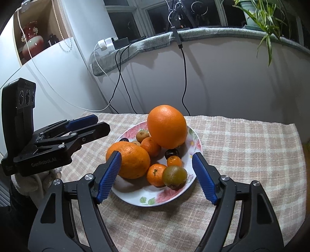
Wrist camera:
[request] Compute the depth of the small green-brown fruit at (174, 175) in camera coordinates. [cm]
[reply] 14.1
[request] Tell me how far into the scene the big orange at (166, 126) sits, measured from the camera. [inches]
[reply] 7.1
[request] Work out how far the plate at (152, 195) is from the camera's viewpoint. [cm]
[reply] 15.2
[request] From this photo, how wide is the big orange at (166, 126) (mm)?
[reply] 63
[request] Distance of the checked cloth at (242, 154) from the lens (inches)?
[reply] 6.7
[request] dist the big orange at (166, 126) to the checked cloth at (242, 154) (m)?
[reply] 0.152
